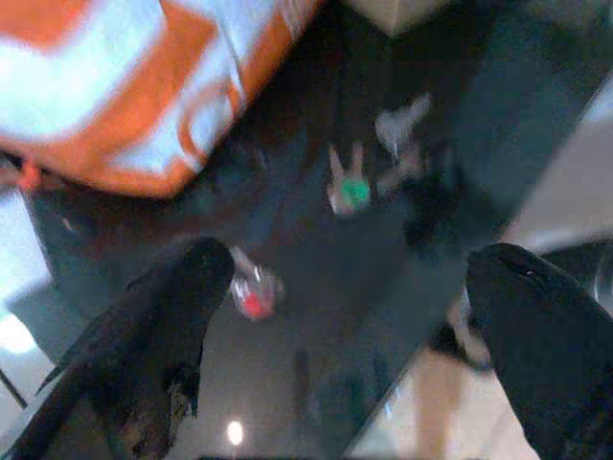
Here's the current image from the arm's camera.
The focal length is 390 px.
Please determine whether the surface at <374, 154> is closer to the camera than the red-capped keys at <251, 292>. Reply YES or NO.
NO.

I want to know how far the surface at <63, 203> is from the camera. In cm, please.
29.1 centimeters.

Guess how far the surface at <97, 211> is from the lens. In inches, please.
11.4 inches.

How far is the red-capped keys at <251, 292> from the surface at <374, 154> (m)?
0.137 meters.

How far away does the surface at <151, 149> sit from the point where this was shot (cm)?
24.6 centimeters.

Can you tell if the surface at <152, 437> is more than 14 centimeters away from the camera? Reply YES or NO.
NO.

